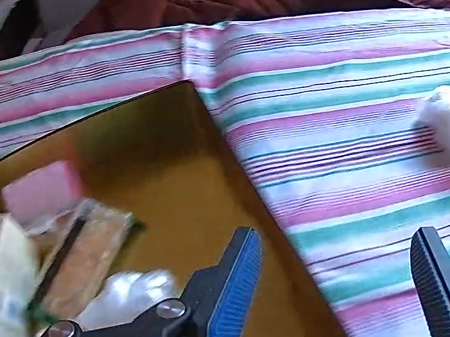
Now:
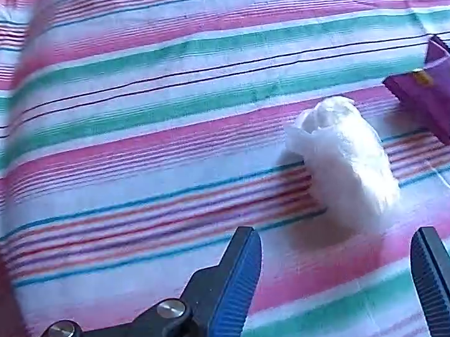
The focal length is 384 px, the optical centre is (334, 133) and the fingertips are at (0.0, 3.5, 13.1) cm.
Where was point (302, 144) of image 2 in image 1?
[428, 111]
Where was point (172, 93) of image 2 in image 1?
[341, 91]
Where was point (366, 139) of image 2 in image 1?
out of view
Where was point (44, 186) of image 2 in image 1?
[264, 136]
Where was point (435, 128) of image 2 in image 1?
out of view
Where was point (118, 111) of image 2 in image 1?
[308, 99]
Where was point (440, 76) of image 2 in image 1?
out of view
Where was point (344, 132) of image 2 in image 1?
out of view
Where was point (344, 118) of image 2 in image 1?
out of view
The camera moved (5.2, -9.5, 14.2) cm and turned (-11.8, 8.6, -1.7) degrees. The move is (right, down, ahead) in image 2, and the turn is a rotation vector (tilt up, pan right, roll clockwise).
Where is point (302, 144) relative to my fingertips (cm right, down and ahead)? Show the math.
In image 1: (428, 111)
Lens distortion: small
Without the rotation = (428, 111) rotated by (11.8, -8.6, 1.7) degrees = (372, 33)
Disparity in y = 33 - 144 = -111 px
Pixels from centre = 33 - 133 = -100 px
Depth = (focal length · move down - pixels from centre · move ahead) / disparity = (384 · (-9.5) - (-100) · 14.2) / (-111) = (-3648 - (-1420)) / (-111) = -2228 / (-111) = 20.1 cm
Right of the camera = (x - centre x) · depth / focal length = (302 - 334) · 20.1 / 384 = -1.7 cm
Down from the camera = (y - centre y) · depth / focal length = (144 - 133) · 20.1 / 384 = 0.6 cm
Offset = (right, down, depth) - fingertips = (-1.7, 0.6, 20.1) - (0.0, 3.5, 13.1) = (-1.7, -2.9, 7.0) cm
Would closing now pinch that exact spot? no
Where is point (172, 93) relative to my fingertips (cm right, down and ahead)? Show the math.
In image 1: (341, 91)
Lens distortion: too large to triangulate
Estimated depth ≈ 21.9 cm
Right of the camera ≈ -9.9 cm
Down from the camera ≈ -2.4 cm
Offset = (right, down, depth) - fingertips = (-9.9, -2.4, 21.9) - (0.0, 3.5, 13.1) = (-9.9, -5.9, 8.8) cm
Would closing now pinch that exact spot? no
